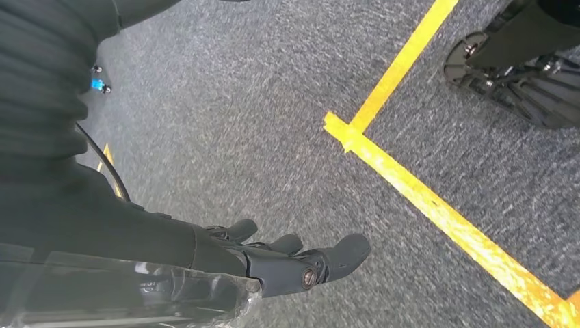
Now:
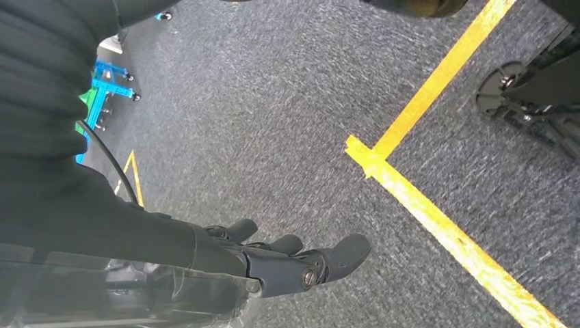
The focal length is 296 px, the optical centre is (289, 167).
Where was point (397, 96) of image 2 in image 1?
[370, 72]
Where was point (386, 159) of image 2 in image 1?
[363, 133]
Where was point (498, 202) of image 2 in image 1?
[466, 164]
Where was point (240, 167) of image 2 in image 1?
[221, 151]
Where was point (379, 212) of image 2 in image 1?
[358, 183]
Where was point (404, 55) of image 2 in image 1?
[376, 31]
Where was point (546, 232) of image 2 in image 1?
[508, 188]
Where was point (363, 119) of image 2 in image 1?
[340, 96]
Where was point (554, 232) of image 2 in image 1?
[515, 187]
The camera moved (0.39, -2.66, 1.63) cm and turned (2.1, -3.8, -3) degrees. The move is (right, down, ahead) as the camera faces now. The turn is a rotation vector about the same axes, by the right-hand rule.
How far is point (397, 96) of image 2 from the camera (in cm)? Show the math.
Match in image 1: (370, 72)
Lens distortion: small
Without the rotation = (370, 72) rotated by (-2.1, 3.8, 3) degrees = (395, 87)
Parallax in y = 87 − 96 = -9 px, too small to triangulate
Depth by eye ≈ 66.2 cm
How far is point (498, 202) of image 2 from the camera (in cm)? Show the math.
Match in image 1: (466, 164)
Lens distortion: small
Without the rotation = (466, 164) rotated by (-2.1, 3.8, 3) degrees = (494, 185)
Parallax in y = 185 − 202 = -17 px
Pixels from centre = 185 − 167 = 18 px
Depth = (focal length × move down − pixels from centre × move ahead) ÷ parallax = (296 × (-2.66) − 18 × 1.63) ÷ (-17) = (-787.36 − 29.34) ÷ (-17) = -816.7 ÷ (-17) = 48.0 cm
